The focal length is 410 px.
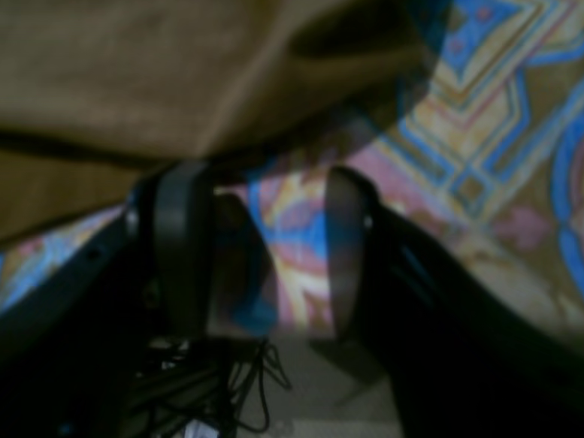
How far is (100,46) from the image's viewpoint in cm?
12.7

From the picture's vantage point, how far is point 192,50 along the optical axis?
4.95 inches

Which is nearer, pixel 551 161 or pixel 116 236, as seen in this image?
pixel 116 236

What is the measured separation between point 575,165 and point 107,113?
5.44 inches

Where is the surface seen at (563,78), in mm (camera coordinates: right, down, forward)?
(80, -42, 128)

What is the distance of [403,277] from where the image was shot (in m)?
0.082

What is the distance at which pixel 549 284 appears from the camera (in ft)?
0.373

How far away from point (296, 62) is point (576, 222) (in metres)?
0.087

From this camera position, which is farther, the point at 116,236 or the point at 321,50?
the point at 321,50

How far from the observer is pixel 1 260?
5.01 inches

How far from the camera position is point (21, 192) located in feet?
0.422

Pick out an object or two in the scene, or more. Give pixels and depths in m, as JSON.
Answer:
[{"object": "t-shirt", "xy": [43, 61], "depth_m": 0.128}]

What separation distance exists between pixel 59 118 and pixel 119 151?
2.1 cm

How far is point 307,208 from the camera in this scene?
0.124 metres

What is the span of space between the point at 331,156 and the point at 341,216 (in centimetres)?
3.2

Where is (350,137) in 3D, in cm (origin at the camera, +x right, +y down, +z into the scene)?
(1.8, -2.5, 12.9)

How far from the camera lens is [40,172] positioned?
0.427 feet
